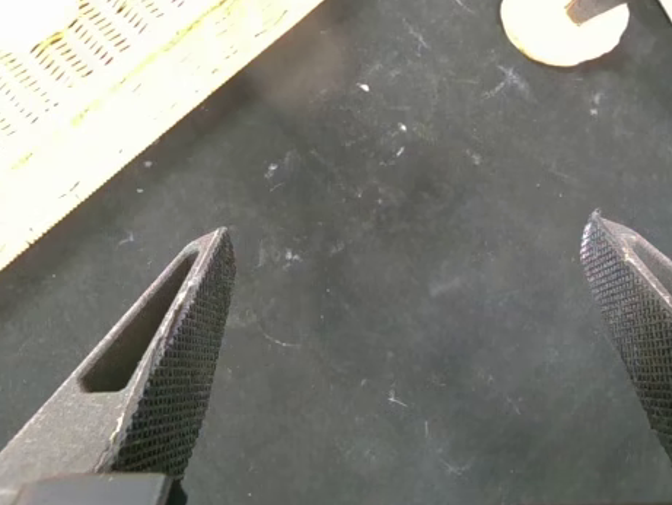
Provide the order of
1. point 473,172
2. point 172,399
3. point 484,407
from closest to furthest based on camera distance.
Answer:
point 172,399 → point 484,407 → point 473,172

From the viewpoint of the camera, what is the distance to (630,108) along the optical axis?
11.51 inches

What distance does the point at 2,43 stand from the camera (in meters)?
0.315

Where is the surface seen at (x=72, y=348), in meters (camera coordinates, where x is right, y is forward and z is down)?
(-0.153, 0.284, 0.056)

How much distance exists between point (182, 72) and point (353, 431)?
22.9 centimetres

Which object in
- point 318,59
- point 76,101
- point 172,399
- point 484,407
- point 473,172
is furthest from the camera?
point 318,59

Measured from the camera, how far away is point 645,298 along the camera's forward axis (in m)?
0.090

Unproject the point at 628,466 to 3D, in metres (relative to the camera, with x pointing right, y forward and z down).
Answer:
(0.167, 0.253, 0.122)

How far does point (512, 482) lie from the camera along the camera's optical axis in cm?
25.7

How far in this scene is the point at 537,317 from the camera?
0.885 feet

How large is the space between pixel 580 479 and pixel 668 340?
21.8 cm

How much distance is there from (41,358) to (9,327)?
1.07 inches

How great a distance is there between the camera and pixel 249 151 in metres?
0.301

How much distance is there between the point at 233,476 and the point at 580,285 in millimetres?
230

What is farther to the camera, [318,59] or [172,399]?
[318,59]

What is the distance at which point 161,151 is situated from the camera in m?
0.305

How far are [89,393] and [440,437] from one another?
0.743 ft

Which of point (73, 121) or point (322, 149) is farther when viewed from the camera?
point (322, 149)

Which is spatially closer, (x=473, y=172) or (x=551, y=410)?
(x=551, y=410)

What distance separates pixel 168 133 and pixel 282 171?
7.7 centimetres

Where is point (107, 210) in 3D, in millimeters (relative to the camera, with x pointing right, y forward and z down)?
(-140, 299, -25)

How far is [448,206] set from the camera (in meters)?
0.286

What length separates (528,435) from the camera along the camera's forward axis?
260 millimetres
